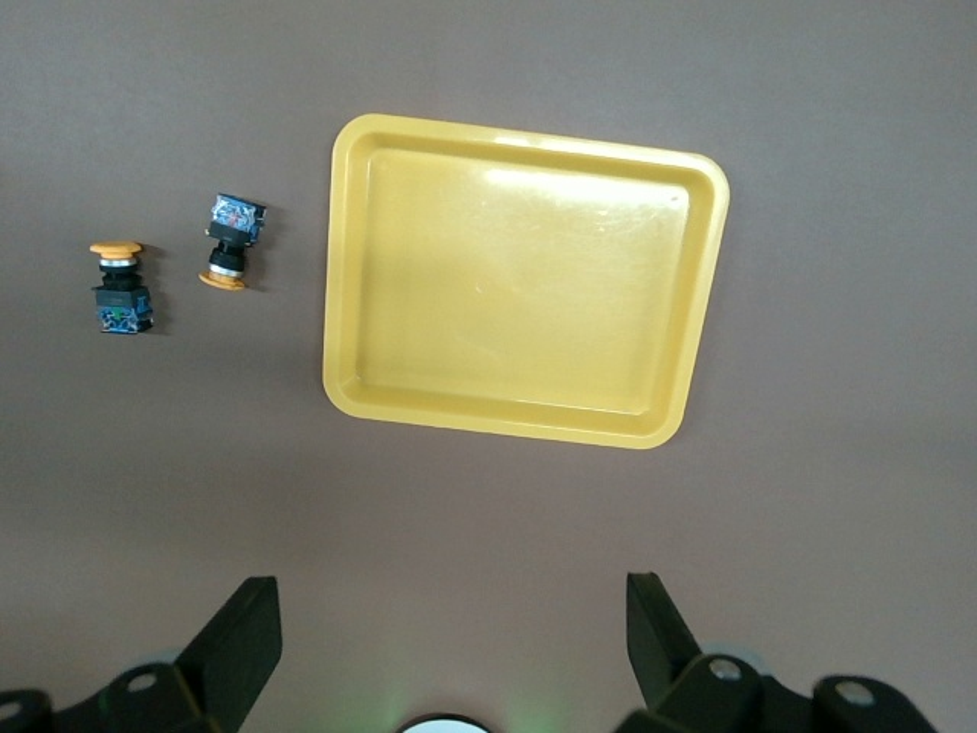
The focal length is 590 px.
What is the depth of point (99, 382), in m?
0.572
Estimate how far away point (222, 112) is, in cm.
50.6
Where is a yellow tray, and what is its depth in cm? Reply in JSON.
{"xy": [521, 278], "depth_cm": 54.0}
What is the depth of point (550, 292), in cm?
54.2
